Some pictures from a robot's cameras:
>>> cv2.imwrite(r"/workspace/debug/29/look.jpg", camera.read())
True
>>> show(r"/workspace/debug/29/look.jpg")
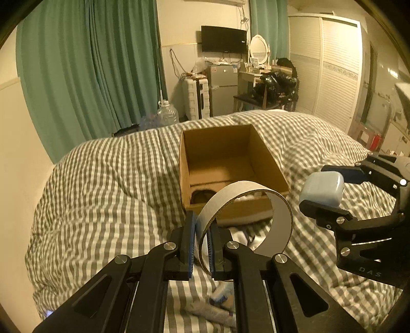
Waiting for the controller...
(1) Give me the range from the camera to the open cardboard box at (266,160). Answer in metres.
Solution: 0.32 m
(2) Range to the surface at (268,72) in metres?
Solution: 1.81 m
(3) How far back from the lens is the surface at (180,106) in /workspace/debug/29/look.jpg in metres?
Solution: 2.25 m
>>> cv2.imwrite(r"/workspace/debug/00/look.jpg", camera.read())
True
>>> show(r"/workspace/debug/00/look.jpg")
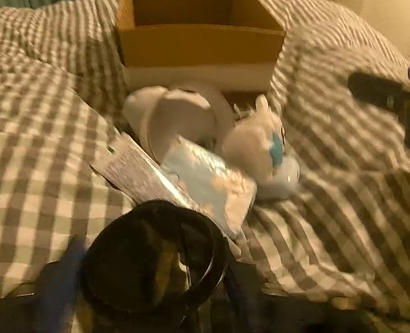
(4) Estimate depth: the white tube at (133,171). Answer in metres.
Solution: 0.16 m
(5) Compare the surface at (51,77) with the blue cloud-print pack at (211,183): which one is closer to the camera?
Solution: the blue cloud-print pack at (211,183)
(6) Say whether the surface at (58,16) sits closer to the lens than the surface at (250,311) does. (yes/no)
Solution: no
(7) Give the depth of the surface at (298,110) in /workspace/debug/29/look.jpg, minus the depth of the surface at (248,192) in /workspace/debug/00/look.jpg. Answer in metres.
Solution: 2.05 m
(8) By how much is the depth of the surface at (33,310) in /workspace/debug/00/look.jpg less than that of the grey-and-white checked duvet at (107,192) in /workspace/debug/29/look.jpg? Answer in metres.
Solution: 0.29 m
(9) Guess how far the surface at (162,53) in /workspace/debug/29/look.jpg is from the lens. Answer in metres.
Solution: 1.66 m
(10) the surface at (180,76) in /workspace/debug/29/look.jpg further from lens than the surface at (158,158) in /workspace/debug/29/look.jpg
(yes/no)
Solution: yes
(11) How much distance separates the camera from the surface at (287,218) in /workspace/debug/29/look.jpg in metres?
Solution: 0.12 m
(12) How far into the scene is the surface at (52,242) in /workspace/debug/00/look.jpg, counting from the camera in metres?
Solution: 0.11 m
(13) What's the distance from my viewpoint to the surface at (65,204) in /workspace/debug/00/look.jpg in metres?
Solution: 0.13 m
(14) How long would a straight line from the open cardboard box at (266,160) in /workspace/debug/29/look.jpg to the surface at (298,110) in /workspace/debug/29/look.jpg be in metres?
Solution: 2.76 m
